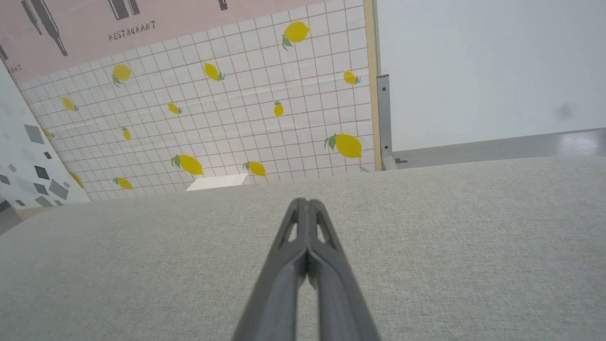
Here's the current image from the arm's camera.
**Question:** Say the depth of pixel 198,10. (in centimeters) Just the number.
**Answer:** 77

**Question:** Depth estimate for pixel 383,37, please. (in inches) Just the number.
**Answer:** 35

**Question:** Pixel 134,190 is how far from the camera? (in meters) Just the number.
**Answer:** 1.12

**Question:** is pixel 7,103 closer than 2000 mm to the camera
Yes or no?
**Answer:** yes

